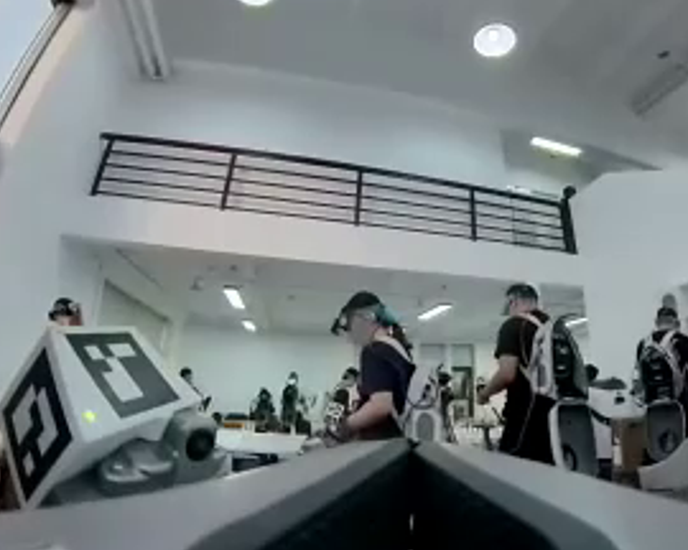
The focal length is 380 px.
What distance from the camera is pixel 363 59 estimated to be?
504.7 cm

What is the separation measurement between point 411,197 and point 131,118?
3667 mm

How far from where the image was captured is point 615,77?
5.03 m

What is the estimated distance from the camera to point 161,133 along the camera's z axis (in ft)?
14.57

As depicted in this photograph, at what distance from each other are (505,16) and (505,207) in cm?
279.6

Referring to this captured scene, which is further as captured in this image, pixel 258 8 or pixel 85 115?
pixel 258 8

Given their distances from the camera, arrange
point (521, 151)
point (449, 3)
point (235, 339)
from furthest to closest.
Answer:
point (235, 339)
point (521, 151)
point (449, 3)

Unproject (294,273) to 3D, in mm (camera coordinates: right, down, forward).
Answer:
(-597, -14, 4660)

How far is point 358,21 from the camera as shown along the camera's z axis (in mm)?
4919

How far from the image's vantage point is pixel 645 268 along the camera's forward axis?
10.785ft

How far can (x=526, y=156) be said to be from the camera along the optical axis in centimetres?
639.3

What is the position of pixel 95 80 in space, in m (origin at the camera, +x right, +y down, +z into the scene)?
(-2.824, -2.079, 3.744)

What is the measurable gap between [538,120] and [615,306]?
3259mm

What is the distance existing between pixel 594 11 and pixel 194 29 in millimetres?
5710

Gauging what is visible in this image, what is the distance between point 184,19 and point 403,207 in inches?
163.43

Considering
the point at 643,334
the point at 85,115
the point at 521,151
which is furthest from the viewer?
the point at 521,151

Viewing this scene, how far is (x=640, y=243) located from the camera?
3384 millimetres

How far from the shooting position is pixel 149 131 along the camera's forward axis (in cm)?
443.1

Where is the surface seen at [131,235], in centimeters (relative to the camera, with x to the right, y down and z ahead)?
(-226.9, -39.5, 395.6)

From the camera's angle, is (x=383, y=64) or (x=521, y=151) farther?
(x=521, y=151)

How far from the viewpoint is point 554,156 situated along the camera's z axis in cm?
647.6

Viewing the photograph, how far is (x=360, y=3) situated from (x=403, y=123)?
5.918 ft
